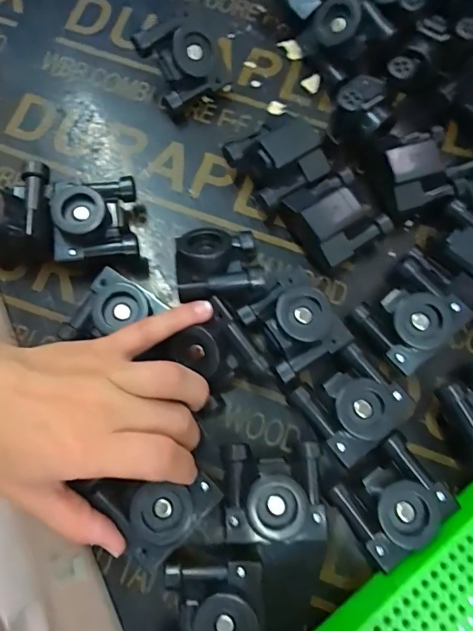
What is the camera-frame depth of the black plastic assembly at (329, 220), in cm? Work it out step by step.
Edge pixels: (295, 240), (365, 191)
Physical span across the line of sight ≈ 5.4 cm
Apparent span = √((365 - 295)² + (240 - 191)²) = 85 px
Focal length ≈ 440 px
Depth = focal length · physical span / apparent span = 440 · 5.4 / 85 = 28.0 cm
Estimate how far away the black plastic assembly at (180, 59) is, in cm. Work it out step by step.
Edge pixels: (165, 21), (202, 96)
Physical span across the line of sight ≈ 5.8 cm
Apparent span = √((202 - 165)² + (96 - 21)²) = 84 px
Depth = focal length · physical span / apparent span = 440 · 5.8 / 84 = 30.4 cm
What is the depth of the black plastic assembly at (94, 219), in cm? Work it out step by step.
Edge pixels: (49, 199), (136, 199)
Physical span across the line of sight ≈ 5.6 cm
Apparent span = 136 - 49 = 87 px
Depth = focal length · physical span / apparent span = 440 · 5.6 / 87 = 28.3 cm
